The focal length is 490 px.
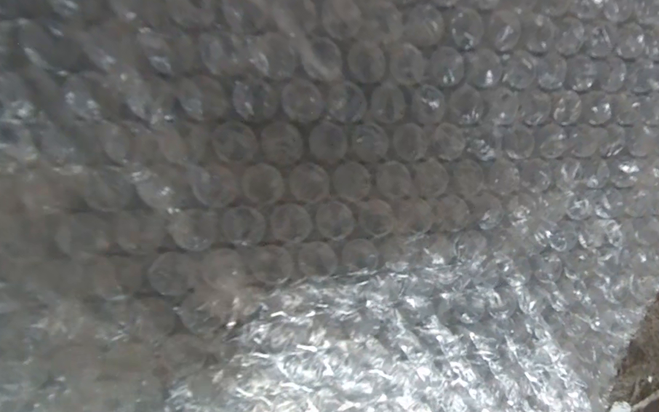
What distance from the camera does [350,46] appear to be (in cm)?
12.7

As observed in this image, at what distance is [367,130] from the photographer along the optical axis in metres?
0.130

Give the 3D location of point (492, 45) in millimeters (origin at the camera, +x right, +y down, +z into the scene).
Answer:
(45, -41, 130)

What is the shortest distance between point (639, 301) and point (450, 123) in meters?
0.091

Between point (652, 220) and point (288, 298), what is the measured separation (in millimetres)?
120

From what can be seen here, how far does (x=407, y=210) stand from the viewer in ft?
0.440

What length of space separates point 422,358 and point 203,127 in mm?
82

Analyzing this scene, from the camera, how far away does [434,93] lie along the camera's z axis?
0.424 feet

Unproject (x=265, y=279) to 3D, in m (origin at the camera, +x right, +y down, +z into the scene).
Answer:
(-0.015, 0.018, 0.132)

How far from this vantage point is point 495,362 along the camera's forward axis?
0.144m

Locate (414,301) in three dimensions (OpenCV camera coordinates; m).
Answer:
(0.025, 0.026, 0.138)

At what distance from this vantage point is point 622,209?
0.142m

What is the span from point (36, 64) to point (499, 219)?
11.2 centimetres

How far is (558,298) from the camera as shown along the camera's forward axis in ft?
0.471

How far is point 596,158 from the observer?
139 millimetres

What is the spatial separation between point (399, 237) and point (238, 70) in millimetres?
55

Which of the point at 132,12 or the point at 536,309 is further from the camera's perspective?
the point at 536,309

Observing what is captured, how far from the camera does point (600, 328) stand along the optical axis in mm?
146

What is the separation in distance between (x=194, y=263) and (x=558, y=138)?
10.4 centimetres
